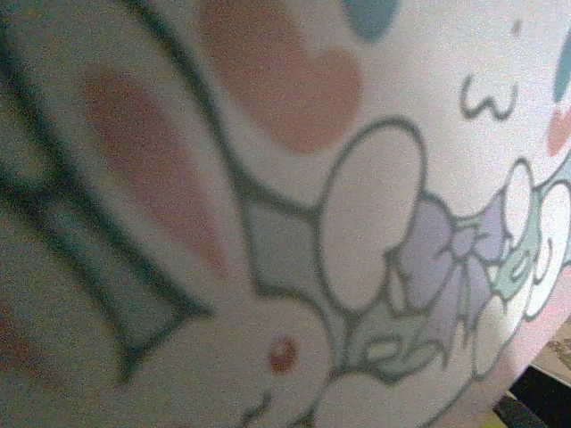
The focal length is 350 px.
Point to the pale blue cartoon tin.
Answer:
(268, 224)

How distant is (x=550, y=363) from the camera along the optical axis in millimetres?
486
